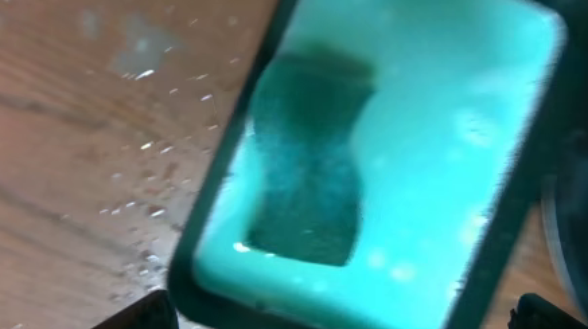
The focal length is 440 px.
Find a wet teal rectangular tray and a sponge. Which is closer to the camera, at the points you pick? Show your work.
Wet teal rectangular tray: pixel (409, 309), depth: about 29.5 cm
Sponge: pixel (316, 89), depth: about 25.8 cm
Compare the depths: 25.8 < 29.5
Closer to the camera: sponge
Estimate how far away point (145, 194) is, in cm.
27.5
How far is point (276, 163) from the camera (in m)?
0.257
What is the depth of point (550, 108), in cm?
29.5
